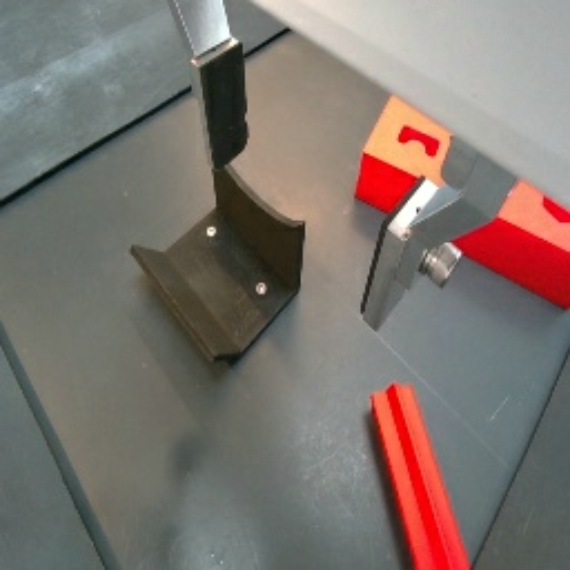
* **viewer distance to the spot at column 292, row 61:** 0.53 m
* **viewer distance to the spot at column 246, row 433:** 0.28 m
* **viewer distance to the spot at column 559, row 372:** 0.31 m
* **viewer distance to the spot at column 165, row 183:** 0.41 m
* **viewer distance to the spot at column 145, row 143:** 0.44 m
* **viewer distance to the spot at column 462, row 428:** 0.29 m
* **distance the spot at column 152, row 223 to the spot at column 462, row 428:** 0.33 m
